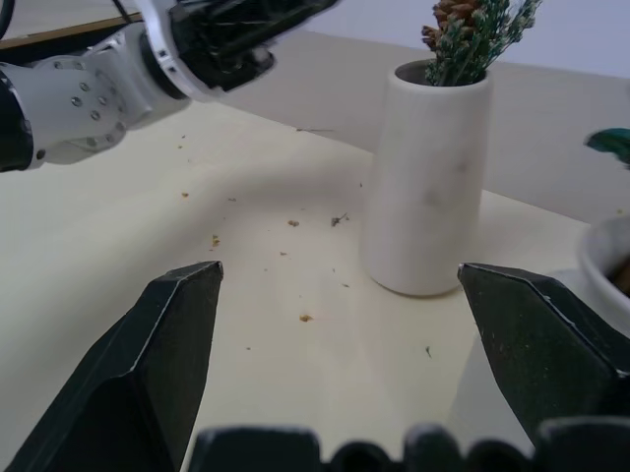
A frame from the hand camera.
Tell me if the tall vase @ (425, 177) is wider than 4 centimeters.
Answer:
yes
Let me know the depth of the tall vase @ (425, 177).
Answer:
The tall vase @ (425, 177) sits about 21.5 centimeters away.
